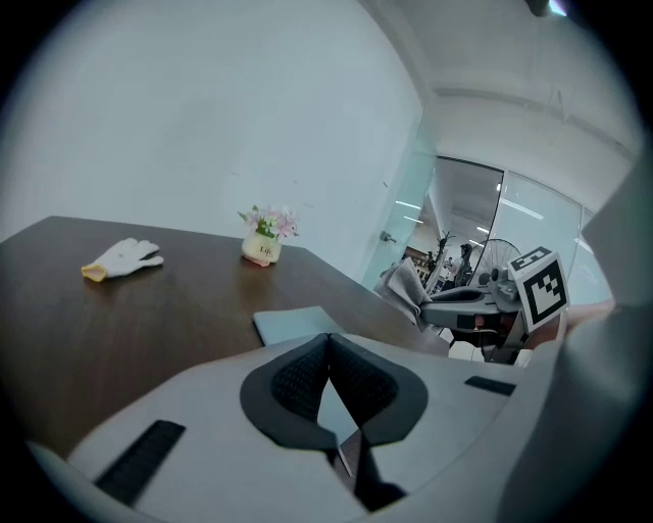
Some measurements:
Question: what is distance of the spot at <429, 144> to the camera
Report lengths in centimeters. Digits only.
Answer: 148.7

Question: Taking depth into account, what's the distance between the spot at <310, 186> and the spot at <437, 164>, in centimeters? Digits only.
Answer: 229.8

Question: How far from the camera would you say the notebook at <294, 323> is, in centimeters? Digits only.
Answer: 27.1

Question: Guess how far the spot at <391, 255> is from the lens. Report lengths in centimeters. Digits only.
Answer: 163.5

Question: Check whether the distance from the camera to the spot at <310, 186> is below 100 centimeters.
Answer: Yes

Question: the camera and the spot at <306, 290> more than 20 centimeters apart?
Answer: Yes

